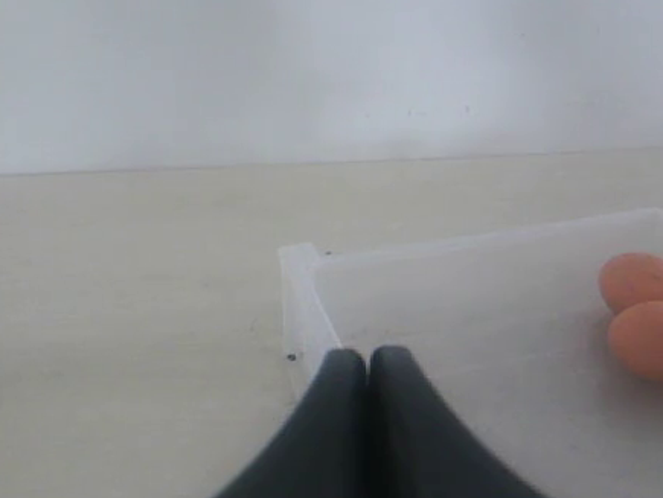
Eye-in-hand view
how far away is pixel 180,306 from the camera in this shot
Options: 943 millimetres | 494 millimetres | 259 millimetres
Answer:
494 millimetres
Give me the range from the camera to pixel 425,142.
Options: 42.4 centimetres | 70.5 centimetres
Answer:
70.5 centimetres
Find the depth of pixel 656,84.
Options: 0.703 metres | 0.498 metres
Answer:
0.703 metres
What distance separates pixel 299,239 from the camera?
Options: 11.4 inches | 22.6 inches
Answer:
22.6 inches
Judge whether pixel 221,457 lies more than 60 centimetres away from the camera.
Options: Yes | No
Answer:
No
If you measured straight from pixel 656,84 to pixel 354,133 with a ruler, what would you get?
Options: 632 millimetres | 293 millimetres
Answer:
293 millimetres
